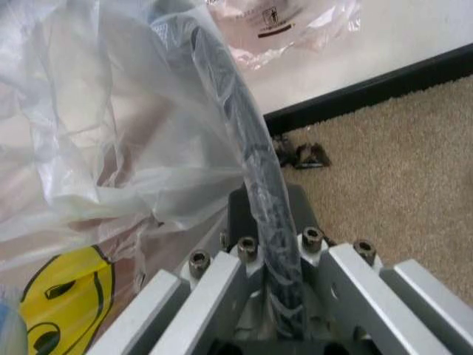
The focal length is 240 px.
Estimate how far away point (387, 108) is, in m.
0.435
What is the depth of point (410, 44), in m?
0.374
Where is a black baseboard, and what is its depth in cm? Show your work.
Location: (454, 64)
Endpoints: (368, 80), (376, 103)
Size in pixels = sqrt((376 - 368)^2 + (103 - 80)^2) = 24 px
Actual size ≈ 4.3 cm
Depth = focal length * actual size / size in pixels = 240 * 4.3 / 24 = 43.0 cm
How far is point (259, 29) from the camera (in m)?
0.274
